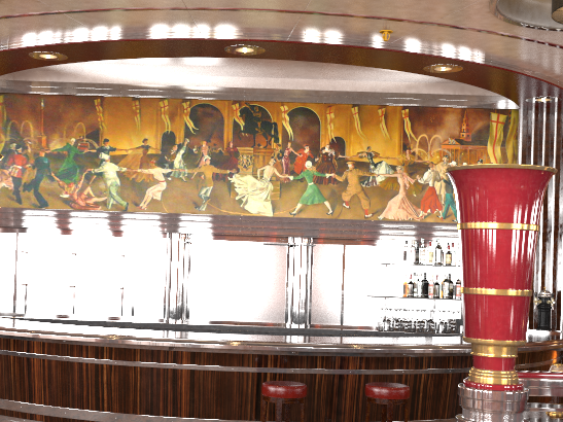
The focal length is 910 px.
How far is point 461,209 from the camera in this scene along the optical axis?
3.27m

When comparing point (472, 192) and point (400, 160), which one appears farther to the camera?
point (400, 160)

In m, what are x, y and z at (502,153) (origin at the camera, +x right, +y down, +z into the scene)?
(2.52, -0.65, 10.63)

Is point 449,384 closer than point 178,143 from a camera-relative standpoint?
Yes

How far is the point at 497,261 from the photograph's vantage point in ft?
10.4

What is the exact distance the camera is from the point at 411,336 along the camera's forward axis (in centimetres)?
1021

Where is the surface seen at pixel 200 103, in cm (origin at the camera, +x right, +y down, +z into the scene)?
(-94, -124, 1053)

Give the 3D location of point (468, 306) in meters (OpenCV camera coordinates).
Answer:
(0.66, 0.34, 3.24)

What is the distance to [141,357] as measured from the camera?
749 centimetres

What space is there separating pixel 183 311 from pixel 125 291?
747 millimetres

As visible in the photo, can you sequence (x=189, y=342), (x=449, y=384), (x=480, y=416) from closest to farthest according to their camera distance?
(x=480, y=416) < (x=189, y=342) < (x=449, y=384)

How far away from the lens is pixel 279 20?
7302 mm

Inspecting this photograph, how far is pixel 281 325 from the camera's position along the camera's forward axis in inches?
412

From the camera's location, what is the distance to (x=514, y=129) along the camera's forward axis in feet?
34.9

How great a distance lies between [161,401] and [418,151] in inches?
182

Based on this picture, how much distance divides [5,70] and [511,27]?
4931 mm

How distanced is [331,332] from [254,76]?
3.03 m

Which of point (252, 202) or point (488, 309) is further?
point (252, 202)

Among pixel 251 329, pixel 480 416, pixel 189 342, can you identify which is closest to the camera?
pixel 480 416

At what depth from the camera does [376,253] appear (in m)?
10.7

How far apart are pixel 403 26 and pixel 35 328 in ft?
13.0

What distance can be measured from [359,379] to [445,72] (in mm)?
3063

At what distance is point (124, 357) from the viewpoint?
24.7 ft
